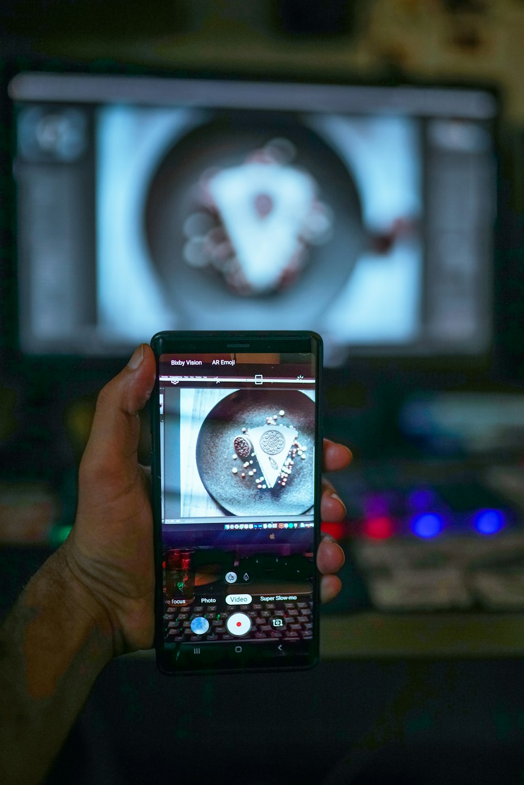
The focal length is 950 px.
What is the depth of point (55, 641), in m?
0.440
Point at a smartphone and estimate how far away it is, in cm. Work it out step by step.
Pixel: (236, 499)
Edges: (236, 671), (238, 332)
Size in pixels = √((238 - 236)² + (671 - 332)²) = 339 px
Actual size ≈ 16.2 cm
Depth = focal length · actual size / size in pixels = 950 · 16.2 / 339 = 45.4 cm
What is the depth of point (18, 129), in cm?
66.5
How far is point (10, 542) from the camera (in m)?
0.558
